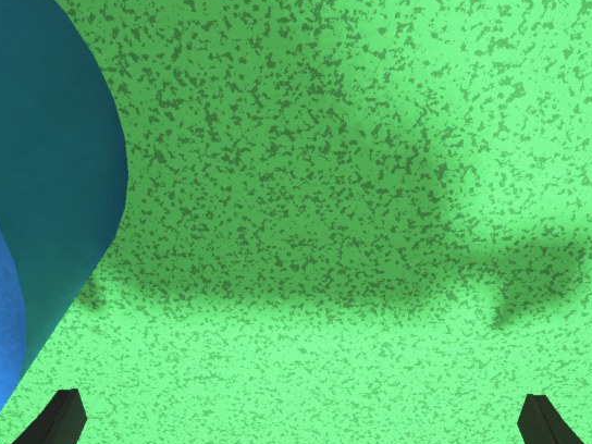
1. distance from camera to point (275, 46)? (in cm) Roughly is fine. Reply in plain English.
About 11 centimetres from the camera.
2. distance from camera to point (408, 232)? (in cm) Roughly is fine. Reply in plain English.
About 13 centimetres from the camera.
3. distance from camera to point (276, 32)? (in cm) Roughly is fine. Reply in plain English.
About 10 centimetres from the camera.
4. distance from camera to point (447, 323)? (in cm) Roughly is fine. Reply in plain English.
About 14 centimetres from the camera.
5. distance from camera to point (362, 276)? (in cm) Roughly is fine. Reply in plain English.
About 14 centimetres from the camera.
